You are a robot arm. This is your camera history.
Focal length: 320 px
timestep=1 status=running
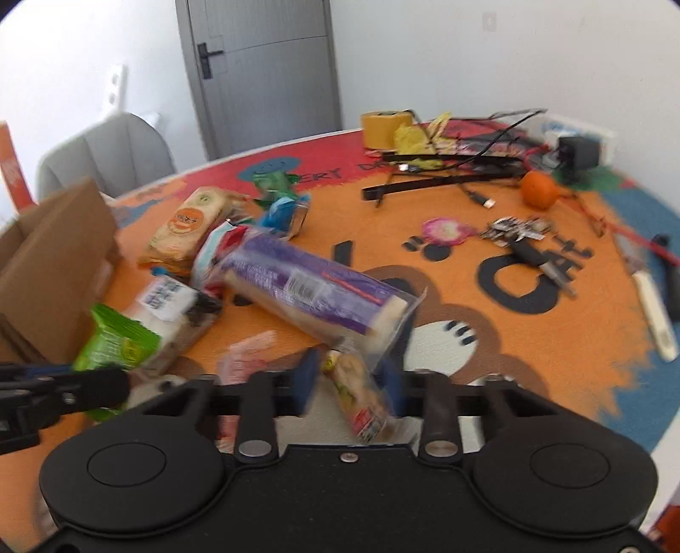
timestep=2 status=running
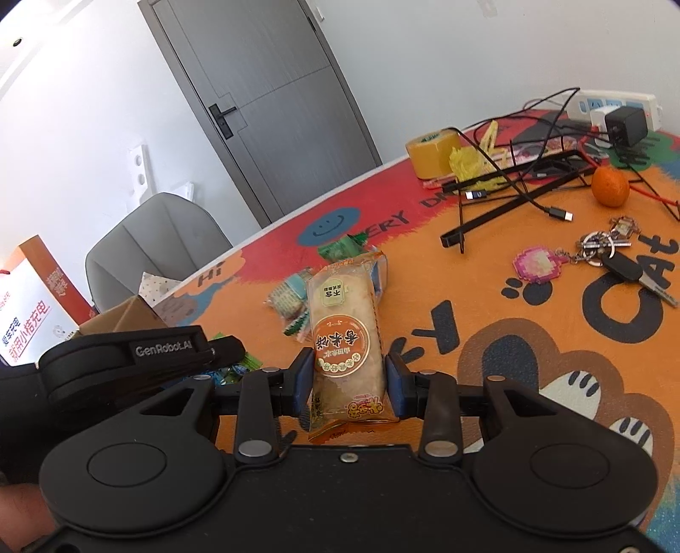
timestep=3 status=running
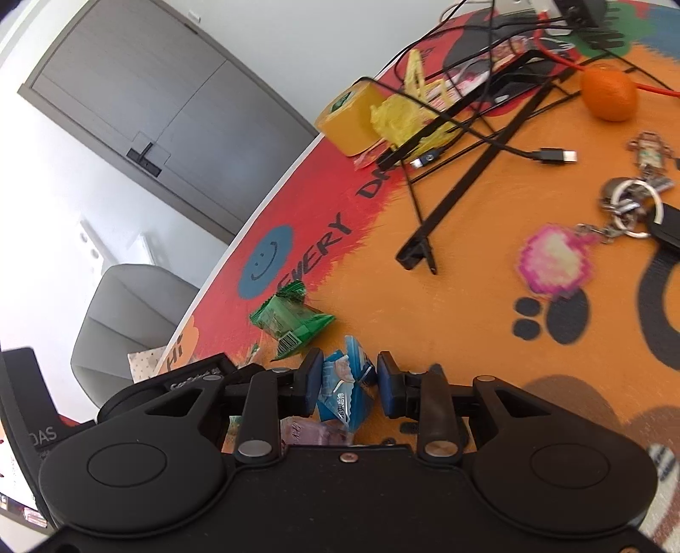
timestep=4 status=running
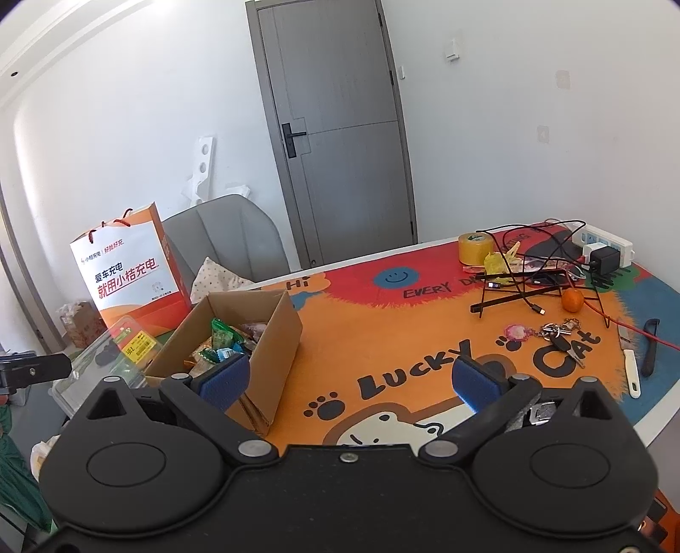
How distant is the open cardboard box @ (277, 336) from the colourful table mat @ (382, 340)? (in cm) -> 17 centimeters
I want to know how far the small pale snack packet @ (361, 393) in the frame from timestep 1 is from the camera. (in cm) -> That's 12 centimeters.
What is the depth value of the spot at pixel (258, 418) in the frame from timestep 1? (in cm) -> Around 7 centimeters.
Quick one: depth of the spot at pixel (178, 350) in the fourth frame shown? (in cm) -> Depth: 42 centimeters.
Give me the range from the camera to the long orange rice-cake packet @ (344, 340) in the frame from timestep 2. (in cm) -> The depth is 13 centimeters.
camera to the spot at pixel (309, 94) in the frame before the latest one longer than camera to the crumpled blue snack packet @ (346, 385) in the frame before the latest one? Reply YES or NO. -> YES.
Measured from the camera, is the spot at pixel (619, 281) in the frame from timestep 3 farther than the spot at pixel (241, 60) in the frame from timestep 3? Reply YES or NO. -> NO.
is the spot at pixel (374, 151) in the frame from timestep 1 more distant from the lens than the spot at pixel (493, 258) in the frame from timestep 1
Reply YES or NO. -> YES.
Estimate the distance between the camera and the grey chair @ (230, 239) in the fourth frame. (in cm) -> Depth: 113 centimeters.
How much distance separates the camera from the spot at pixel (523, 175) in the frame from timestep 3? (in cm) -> Looks like 17 centimeters.
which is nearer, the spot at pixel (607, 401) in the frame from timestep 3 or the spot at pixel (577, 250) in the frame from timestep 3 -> The nearer one is the spot at pixel (607, 401) in the frame from timestep 3.
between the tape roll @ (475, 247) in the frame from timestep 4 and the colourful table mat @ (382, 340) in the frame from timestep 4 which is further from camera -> The tape roll is further away.
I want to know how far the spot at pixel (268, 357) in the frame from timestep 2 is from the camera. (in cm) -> Its depth is about 28 centimeters.
